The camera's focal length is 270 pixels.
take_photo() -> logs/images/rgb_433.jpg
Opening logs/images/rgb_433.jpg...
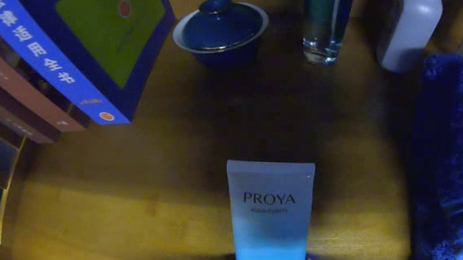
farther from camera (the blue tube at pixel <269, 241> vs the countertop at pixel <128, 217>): the countertop
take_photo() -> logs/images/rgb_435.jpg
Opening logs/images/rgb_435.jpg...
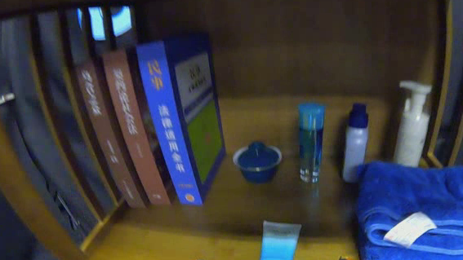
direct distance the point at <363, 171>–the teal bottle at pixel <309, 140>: 0.104 m
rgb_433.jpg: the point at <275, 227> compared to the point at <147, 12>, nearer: the point at <275, 227>
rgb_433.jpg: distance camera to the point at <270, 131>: 0.199 m
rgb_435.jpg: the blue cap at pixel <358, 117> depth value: 0.357 m
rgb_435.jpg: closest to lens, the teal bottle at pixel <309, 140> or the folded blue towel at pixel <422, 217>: the folded blue towel
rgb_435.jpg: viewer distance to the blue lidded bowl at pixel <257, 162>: 0.428 m
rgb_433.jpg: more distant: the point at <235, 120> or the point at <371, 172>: the point at <235, 120>
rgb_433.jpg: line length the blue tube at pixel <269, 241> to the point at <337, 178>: 0.090 m
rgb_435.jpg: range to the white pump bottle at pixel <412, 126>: 0.322 m
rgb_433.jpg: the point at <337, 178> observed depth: 0.169 m
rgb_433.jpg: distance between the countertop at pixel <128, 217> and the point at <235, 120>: 0.119 m
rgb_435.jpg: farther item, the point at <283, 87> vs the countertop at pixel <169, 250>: the point at <283, 87>
